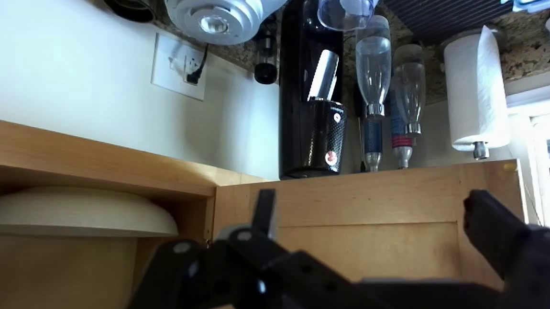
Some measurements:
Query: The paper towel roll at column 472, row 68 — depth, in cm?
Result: roughly 91.5 cm
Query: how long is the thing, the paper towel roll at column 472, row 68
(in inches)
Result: roughly 11.3 in
